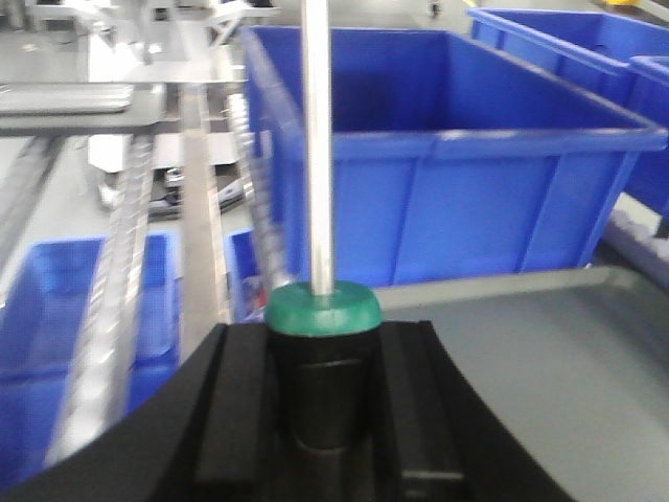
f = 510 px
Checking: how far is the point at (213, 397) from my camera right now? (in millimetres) About 90 millimetres
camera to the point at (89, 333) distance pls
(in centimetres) About 45.8 centimetres
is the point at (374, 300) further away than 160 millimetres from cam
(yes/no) No
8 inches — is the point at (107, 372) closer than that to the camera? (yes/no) No
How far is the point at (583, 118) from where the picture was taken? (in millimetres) About 568 millimetres
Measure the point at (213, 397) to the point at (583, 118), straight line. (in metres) About 0.584 metres
